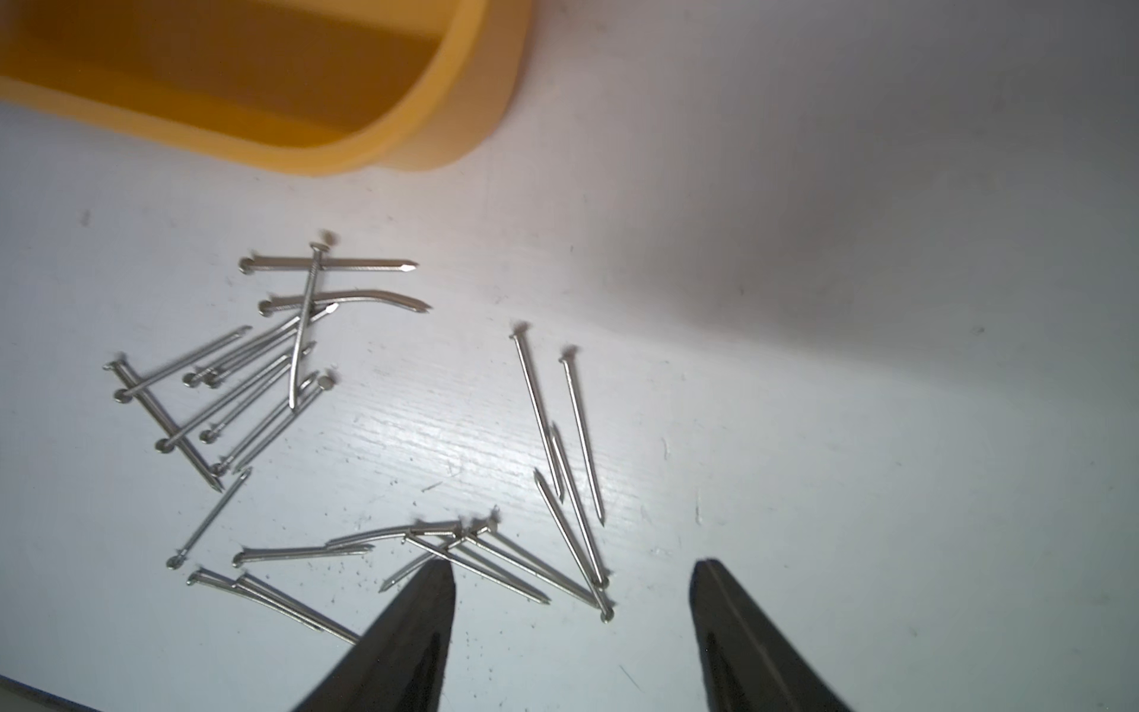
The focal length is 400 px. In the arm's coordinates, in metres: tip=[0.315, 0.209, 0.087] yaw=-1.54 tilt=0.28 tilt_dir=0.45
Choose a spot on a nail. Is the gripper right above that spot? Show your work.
Nail: at (175, 559)
Spot straight below the gripper: (594, 436)
Gap right in the picture ≈ -0.218 m
Gap up in the picture ≈ -0.075 m
Picture right, in the arm's axes = (cos(yaw), sin(yaw)) = (cos(-1.54), sin(-1.54)) = (0.031, -1.000)
Picture up, in the arm's axes = (-sin(yaw), cos(yaw)) = (1.000, 0.031)
Move = gap right * picture right + gap up * picture up = -0.218 * (0.031, -1.000) + (-0.075) * (1.000, 0.031) = (-0.082, 0.216) m
Goal = tip + move = (0.315, 0.209) + (-0.082, 0.216) = (0.233, 0.425) m
Distance to move = sqrt((-0.082)^2 + 0.216^2) = 0.231 m
Lined up (within 0.02 m)? 0.231 >= 0.02, so no
